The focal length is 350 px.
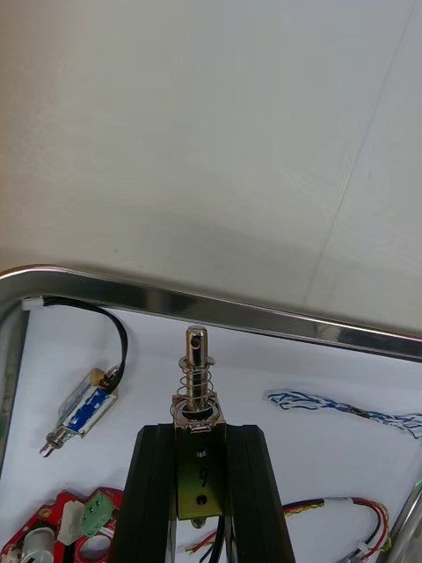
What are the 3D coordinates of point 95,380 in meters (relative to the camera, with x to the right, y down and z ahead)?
(-0.054, 0.054, 0.173)

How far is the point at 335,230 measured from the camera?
19.3cm

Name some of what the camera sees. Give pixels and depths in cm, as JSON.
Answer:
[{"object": "spring", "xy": [197, 378], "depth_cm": 10.3}, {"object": "metal tray", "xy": [247, 310], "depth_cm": 15.7}]

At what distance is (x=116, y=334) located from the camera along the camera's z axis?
0.575 ft

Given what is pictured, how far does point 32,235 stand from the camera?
6.13 inches

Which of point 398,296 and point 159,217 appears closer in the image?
point 159,217

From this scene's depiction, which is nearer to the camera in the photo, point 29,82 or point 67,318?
point 29,82

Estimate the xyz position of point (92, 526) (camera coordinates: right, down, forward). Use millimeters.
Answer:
(-61, 140, 188)

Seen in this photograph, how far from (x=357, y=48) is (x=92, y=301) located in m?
0.174

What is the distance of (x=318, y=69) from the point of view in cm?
16.6

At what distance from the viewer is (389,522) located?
278 mm

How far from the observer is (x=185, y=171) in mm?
164

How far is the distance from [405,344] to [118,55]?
0.672 feet

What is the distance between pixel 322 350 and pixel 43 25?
0.214 metres

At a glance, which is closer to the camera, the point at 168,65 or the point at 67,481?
the point at 168,65

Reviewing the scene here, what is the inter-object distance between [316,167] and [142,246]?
99mm

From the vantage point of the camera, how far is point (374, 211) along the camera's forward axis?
0.196 meters

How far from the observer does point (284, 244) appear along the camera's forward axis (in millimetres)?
188
